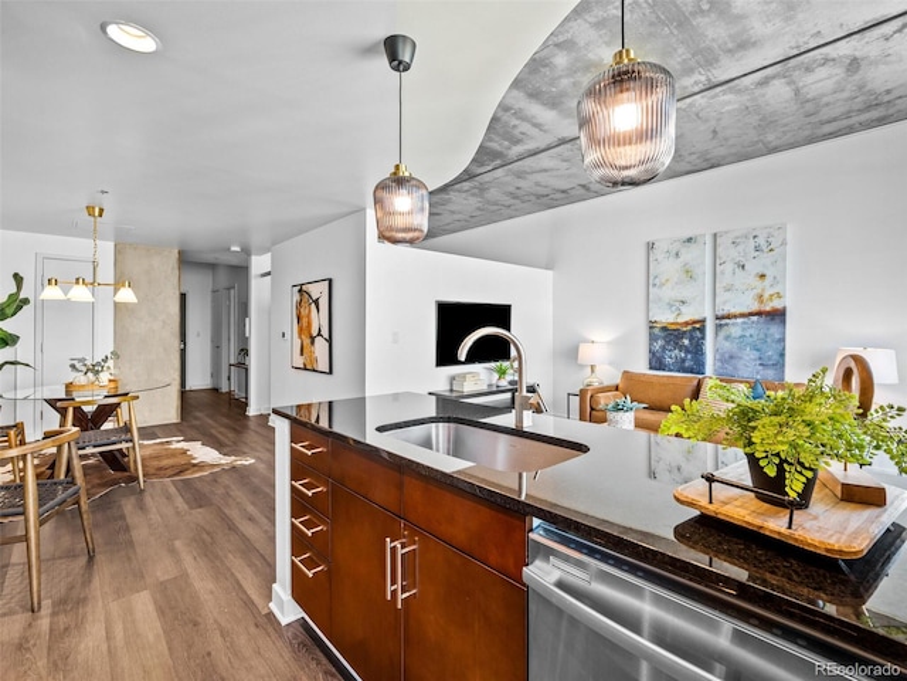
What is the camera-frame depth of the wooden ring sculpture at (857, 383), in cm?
82.2
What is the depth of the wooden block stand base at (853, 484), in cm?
81.6
